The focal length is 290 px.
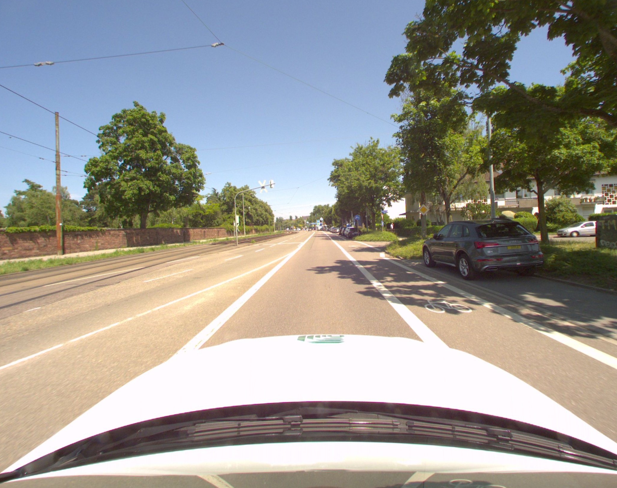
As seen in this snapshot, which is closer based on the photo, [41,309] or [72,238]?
[41,309]

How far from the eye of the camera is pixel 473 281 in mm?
7771

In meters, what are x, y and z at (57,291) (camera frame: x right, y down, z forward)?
(-7.38, 1.36, 8.88)

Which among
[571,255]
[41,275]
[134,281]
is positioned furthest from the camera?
[41,275]

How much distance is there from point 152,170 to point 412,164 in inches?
1084

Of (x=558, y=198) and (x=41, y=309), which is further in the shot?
(x=558, y=198)

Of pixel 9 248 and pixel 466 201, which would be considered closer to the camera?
pixel 9 248

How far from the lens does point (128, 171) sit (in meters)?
31.3

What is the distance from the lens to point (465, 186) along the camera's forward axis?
2964 centimetres

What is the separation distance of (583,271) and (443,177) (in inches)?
414

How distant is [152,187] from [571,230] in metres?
40.8

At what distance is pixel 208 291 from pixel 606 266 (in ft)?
32.8

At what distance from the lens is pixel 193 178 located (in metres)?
36.7

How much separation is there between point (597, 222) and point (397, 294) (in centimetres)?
1399

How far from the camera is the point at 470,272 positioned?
7.84 metres

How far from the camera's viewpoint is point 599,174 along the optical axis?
16.4m

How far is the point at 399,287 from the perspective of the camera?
730 centimetres

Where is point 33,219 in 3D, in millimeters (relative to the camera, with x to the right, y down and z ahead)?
(-65781, -5995, 71311)

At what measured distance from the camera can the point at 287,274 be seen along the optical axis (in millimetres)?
9723

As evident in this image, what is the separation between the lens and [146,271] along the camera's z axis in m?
12.4

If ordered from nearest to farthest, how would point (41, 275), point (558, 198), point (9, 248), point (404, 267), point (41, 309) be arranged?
1. point (41, 309)
2. point (404, 267)
3. point (41, 275)
4. point (9, 248)
5. point (558, 198)

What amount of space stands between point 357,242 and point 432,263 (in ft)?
55.2

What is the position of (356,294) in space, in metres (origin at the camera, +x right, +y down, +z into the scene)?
(1.11, 1.13, 6.72)
